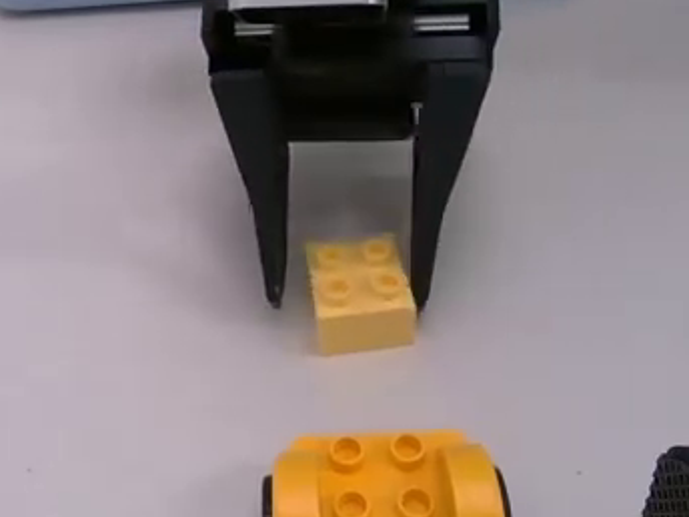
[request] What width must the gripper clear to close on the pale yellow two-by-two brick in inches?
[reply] It measures about 1.3 inches.
